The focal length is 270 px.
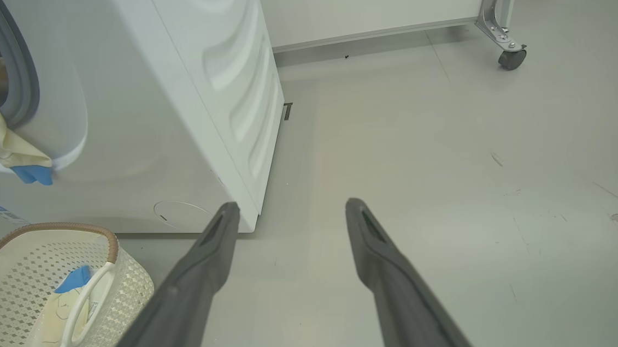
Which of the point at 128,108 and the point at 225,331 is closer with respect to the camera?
the point at 128,108

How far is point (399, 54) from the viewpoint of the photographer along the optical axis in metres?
0.89

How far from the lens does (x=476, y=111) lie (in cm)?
66.8

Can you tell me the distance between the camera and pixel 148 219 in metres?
0.48

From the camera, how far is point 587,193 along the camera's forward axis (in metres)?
0.49

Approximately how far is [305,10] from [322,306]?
2.593 feet

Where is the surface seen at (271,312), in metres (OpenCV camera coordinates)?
(-0.059, 0.224, 0.427)

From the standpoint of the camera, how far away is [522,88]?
0.70 metres

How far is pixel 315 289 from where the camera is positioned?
1.448ft

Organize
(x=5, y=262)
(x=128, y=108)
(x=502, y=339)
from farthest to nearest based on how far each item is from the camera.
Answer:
(x=5, y=262)
(x=502, y=339)
(x=128, y=108)

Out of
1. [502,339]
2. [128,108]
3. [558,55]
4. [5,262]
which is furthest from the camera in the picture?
[558,55]

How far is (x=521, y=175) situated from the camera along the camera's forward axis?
537 mm

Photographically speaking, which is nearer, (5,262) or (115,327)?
(115,327)

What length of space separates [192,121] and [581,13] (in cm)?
131.8

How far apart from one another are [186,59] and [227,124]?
0.395 ft

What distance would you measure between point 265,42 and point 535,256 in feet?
2.19

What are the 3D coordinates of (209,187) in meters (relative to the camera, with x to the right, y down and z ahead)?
(-0.150, 0.022, 0.394)

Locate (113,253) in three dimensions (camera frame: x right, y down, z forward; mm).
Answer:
(-286, 118, 372)

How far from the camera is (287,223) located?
53.1cm

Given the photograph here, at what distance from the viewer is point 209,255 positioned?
79 millimetres

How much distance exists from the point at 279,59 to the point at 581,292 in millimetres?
1013

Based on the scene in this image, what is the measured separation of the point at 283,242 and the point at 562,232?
475 mm

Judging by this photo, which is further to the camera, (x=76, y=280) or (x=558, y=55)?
(x=558, y=55)
